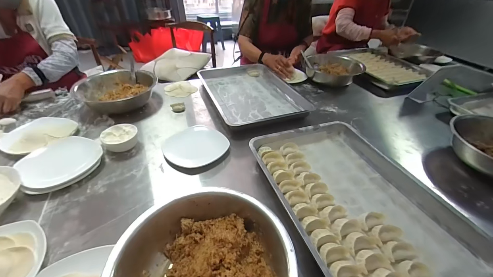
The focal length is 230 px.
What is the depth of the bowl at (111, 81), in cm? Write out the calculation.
Edges: (70, 90), (156, 83)
Physical size ≈ 33.9 cm
Apparent size = √((156 − 70)² + (90 − 83)²) = 86 px
Depth = focal length × physical size / apparent size = 230 × 33.9 / 86 = 90.7 cm
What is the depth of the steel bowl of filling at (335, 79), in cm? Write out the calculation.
Edges: (302, 62), (360, 74)
Physical size ≈ 29.2 cm
Apparent size = √((360 − 302)² + (74 − 62)²) = 59 px
Depth = focal length × physical size / apparent size = 230 × 29.2 / 59 = 113.8 cm
